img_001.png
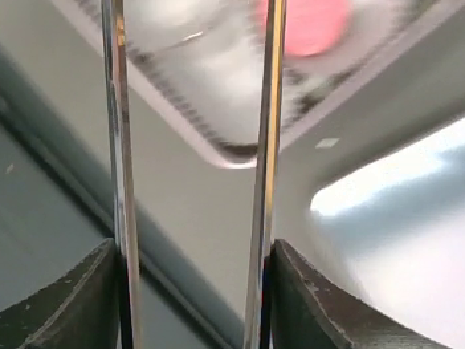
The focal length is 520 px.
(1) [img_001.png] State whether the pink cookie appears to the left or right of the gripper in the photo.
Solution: right
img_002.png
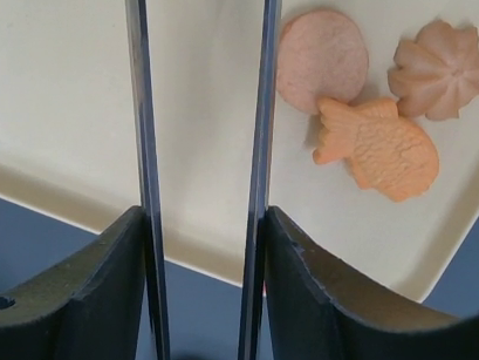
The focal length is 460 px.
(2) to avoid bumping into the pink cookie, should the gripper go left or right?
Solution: left
